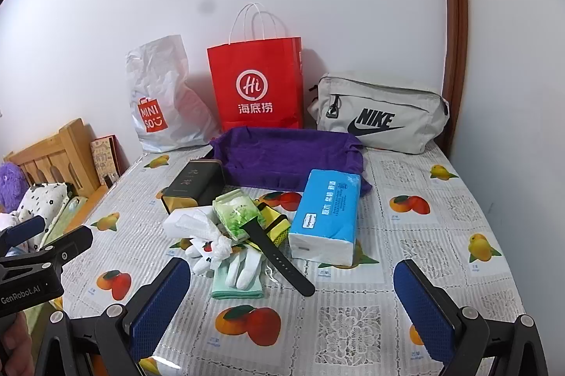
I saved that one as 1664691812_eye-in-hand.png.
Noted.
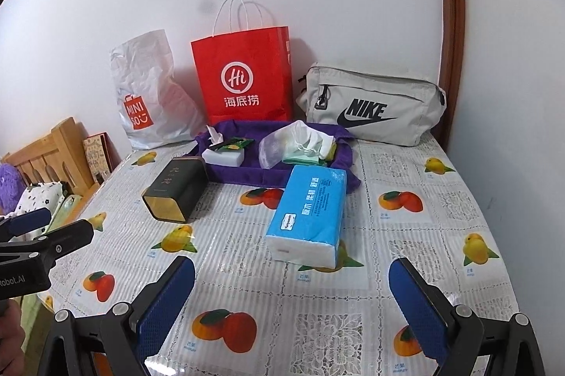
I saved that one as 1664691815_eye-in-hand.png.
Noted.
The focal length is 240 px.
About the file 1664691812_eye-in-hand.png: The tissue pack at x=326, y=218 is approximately 8.7 centimetres in width.
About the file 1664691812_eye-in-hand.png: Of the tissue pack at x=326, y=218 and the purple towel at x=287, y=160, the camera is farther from the purple towel.
